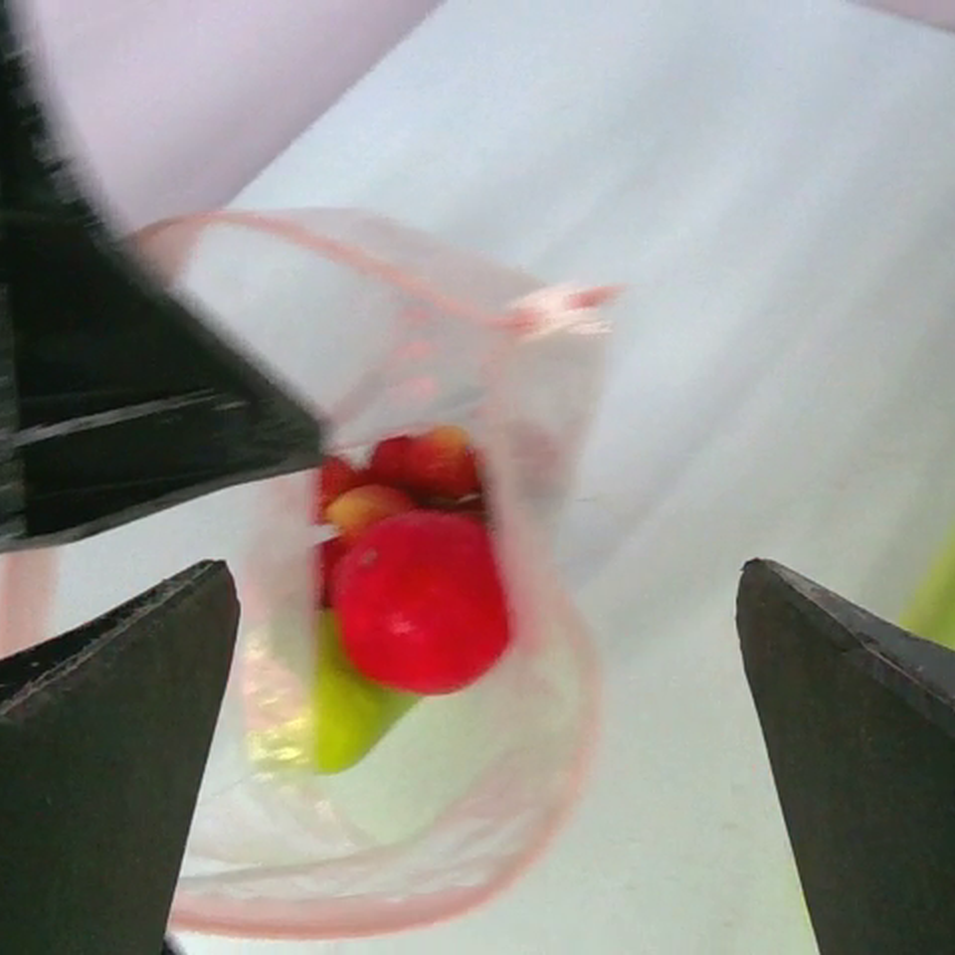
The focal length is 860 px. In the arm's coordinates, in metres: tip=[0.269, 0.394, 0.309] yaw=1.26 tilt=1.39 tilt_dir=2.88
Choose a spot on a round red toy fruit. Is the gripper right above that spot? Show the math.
Round red toy fruit: pixel (420, 591)
Spot straight below the gripper: (646, 805)
Error right in the picture: about -0.067 m
Error up in the picture: about 0.061 m
Picture right, in the arm's axes = (cos(yaw), sin(yaw)) = (cos(1.26), sin(1.26)) = (0.306, 0.952)
Picture up, in the arm's axes = (-sin(yaw), cos(yaw)) = (-0.952, 0.306)
Move = error right * picture right + error up * picture up = -0.067 * (0.306, 0.952) + 0.061 * (-0.952, 0.306) = (-0.079, -0.045) m
Goal = tip + move = (0.269, 0.394) + (-0.079, -0.045) = (0.190, 0.349) m
Distance to move = sqrt((-0.079)^2 + (-0.045)^2) = 0.091 m
Lined up (within 0.02 m)? 0.091 >= 0.02, so no
